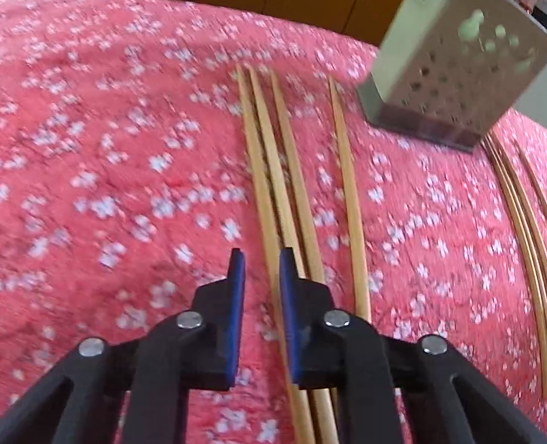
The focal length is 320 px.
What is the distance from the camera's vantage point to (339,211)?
0.18 metres

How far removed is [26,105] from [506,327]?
35.9 cm

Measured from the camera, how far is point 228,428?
110 millimetres

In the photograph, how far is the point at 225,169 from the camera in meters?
0.17

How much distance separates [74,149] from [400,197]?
204 mm

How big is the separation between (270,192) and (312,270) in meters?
0.05

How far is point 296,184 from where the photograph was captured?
0.18 m

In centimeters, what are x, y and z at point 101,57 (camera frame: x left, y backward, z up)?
(13.4, -19.7, 12.3)

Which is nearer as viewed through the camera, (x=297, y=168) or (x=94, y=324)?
(x=94, y=324)

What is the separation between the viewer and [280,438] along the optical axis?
0.370 ft

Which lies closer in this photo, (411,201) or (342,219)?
(342,219)

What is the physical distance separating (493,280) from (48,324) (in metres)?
0.26

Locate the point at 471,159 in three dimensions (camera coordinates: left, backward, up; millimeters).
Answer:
(-190, -259, 53)

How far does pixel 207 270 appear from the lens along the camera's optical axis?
5.66 inches

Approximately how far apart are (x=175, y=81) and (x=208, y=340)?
0.19 m

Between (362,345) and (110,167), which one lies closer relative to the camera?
(362,345)

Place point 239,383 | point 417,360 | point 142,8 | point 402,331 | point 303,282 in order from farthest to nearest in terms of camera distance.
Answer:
point 142,8 → point 402,331 → point 239,383 → point 303,282 → point 417,360

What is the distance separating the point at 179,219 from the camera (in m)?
0.15

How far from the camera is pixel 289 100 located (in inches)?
8.83

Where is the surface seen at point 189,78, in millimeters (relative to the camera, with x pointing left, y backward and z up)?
(61, -208, 102)

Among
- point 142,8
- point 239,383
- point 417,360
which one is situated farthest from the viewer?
point 142,8

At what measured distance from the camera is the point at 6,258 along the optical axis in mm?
112

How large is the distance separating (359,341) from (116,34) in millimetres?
284
